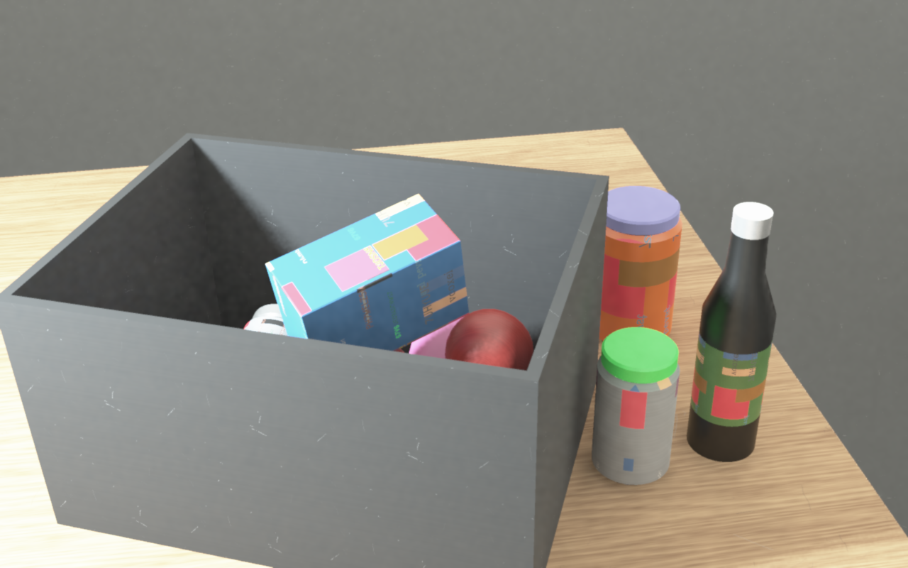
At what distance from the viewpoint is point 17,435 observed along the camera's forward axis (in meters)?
0.991

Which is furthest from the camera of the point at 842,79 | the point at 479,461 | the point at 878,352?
the point at 842,79

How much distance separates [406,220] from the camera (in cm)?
80.2

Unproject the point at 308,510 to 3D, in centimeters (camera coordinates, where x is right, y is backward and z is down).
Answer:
(-10.8, -80.1, 16.8)

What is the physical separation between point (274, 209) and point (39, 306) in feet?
0.988

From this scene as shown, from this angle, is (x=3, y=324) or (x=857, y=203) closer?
(x=3, y=324)

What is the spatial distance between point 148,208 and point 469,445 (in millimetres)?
400

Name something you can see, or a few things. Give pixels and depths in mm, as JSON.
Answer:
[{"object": "box", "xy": [374, 280], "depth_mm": 762}]

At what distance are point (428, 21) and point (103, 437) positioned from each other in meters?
3.690

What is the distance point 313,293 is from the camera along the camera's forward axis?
75.9 centimetres

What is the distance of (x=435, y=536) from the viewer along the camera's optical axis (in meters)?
0.779

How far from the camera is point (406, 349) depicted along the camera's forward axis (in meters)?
1.074

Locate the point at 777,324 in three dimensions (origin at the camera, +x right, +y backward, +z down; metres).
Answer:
(0.735, -2.457, 0.091)

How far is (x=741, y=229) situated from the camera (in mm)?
840

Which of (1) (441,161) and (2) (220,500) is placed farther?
(1) (441,161)

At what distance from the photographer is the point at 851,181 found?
3055 millimetres

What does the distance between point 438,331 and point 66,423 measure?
0.305 meters

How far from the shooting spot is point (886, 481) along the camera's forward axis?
2012 millimetres
